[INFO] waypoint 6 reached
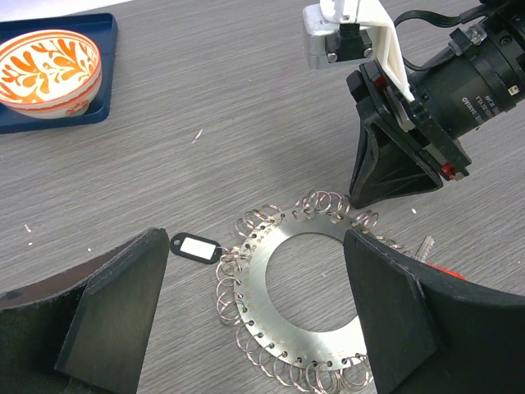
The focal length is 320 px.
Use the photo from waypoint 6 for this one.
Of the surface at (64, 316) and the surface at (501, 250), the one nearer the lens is the surface at (64, 316).
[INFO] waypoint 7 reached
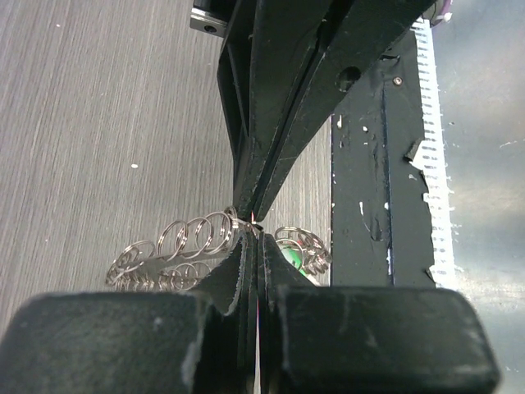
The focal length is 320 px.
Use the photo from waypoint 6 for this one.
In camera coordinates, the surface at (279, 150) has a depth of 35 cm.
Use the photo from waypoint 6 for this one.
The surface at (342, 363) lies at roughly 24 cm from the camera.
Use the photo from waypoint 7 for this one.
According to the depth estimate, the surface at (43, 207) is 28 cm from the camera.
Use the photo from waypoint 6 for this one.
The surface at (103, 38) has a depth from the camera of 45 cm.
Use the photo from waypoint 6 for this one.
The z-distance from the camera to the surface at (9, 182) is 32 cm.
